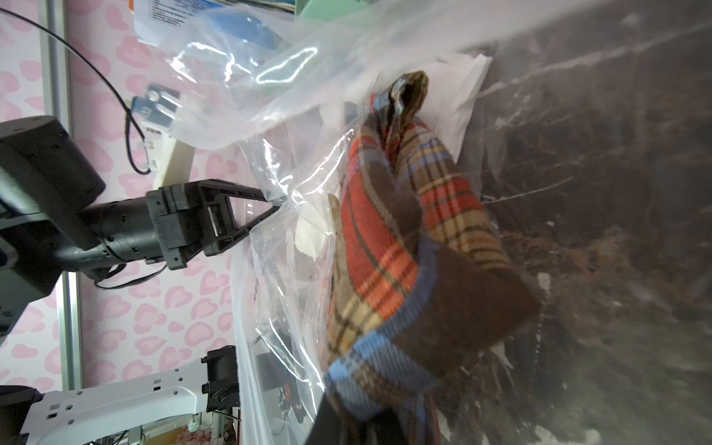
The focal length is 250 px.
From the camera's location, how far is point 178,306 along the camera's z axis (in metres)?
0.673

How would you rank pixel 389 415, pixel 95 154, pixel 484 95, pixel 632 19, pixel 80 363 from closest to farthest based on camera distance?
pixel 389 415, pixel 632 19, pixel 484 95, pixel 95 154, pixel 80 363

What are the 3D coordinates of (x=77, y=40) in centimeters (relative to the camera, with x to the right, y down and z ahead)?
(-52.0, -32.2, 47.0)

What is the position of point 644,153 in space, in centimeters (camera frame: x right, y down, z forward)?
(14.6, -3.2, 12.4)

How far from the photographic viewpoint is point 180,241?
0.201 metres

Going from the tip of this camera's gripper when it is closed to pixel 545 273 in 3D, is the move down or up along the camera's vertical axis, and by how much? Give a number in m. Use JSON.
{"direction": "up", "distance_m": 0.021}

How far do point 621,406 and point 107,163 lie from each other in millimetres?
808

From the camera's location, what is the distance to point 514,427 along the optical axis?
0.168m

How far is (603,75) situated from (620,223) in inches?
3.01

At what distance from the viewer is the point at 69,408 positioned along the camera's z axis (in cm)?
31.8

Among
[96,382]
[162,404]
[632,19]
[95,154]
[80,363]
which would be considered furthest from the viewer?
[96,382]

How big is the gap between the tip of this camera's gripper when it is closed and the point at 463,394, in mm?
156

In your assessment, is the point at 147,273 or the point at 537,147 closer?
the point at 537,147

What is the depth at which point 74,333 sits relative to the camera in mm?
544

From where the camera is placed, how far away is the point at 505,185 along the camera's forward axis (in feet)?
0.584

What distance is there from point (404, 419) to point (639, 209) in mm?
154

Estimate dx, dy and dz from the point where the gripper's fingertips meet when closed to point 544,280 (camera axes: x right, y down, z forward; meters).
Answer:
(0.120, -0.017, 0.062)

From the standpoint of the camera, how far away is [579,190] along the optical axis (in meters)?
0.144

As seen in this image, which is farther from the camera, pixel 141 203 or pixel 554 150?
pixel 141 203

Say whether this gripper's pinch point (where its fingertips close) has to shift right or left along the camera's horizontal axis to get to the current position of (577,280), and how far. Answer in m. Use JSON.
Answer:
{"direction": "right", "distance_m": 0.129}

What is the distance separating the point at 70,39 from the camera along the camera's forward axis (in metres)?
0.464

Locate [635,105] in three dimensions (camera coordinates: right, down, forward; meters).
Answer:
(0.144, -0.056, 0.127)

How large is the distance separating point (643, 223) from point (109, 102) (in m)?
0.790

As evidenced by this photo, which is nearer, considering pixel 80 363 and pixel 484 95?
pixel 484 95

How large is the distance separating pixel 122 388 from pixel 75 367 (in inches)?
14.60

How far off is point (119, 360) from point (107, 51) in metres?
0.664

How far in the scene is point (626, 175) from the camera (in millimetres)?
129
